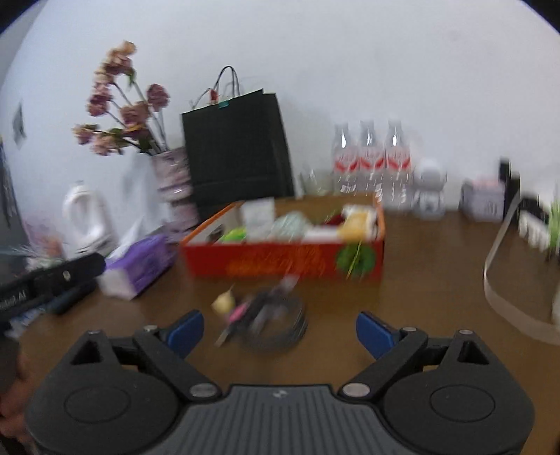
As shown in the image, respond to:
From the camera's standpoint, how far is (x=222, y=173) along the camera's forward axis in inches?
23.81

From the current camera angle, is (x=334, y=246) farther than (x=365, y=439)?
Yes

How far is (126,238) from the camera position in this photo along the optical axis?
42.9cm

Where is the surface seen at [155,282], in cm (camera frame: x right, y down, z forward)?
(-24.0, 5.9, 45.5)

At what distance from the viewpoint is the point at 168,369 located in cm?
6.3

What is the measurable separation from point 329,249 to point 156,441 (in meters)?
0.32

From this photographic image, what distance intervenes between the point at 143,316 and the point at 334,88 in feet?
2.04

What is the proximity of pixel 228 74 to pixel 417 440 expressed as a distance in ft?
2.48

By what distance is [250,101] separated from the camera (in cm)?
50.5

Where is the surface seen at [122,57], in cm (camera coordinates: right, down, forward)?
(-33.6, -41.1, 35.3)

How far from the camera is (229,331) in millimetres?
305

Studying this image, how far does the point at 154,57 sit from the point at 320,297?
87.1cm

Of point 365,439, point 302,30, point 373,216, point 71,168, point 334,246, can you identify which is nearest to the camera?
point 365,439

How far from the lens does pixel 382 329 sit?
0.10 metres

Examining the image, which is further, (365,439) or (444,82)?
(444,82)

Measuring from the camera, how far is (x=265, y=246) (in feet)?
1.21

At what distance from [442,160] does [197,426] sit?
0.68 meters

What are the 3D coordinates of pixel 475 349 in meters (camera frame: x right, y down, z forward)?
(0.069, 0.035, 0.069)

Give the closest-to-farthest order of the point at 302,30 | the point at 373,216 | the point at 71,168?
the point at 373,216, the point at 302,30, the point at 71,168

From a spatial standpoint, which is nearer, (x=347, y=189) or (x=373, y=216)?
(x=373, y=216)

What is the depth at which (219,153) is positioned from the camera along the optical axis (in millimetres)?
584

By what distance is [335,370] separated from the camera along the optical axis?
0.765 feet

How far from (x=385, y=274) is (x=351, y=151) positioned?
327 millimetres
